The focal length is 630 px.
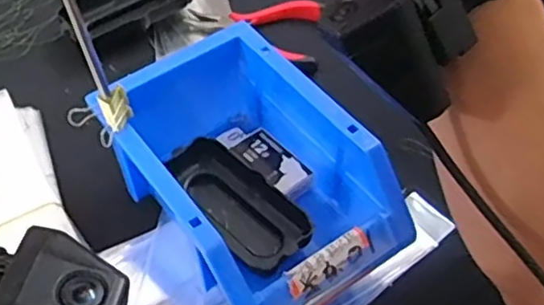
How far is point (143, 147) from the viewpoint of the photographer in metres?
0.377

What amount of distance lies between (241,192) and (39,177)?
0.145m

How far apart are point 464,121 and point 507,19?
0.055 meters

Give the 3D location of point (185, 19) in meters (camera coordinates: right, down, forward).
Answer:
(-0.076, -0.116, 0.557)

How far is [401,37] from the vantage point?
0.245 meters

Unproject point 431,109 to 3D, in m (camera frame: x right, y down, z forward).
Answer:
(0.067, -0.018, 0.270)

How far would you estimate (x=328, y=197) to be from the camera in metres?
0.438

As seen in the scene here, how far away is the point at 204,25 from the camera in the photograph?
55.6cm

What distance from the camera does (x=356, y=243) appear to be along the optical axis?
14.81 inches

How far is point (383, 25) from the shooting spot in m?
0.238

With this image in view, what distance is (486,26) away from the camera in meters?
0.274

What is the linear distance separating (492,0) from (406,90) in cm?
5.1

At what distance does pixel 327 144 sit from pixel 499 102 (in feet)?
0.440

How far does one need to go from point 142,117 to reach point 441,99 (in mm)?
216

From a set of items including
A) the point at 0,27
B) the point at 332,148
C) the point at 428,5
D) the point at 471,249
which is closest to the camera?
the point at 428,5

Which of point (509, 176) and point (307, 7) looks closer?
point (509, 176)

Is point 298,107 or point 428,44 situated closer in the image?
point 428,44

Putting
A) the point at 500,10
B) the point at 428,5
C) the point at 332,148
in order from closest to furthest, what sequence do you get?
1. the point at 428,5
2. the point at 500,10
3. the point at 332,148

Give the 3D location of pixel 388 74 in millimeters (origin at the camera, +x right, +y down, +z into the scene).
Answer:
(47, -31, 257)

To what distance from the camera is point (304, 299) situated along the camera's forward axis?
359 millimetres

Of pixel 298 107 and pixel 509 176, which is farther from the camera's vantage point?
pixel 298 107

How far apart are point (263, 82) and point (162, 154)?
0.283ft

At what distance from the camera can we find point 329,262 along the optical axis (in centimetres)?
37.0
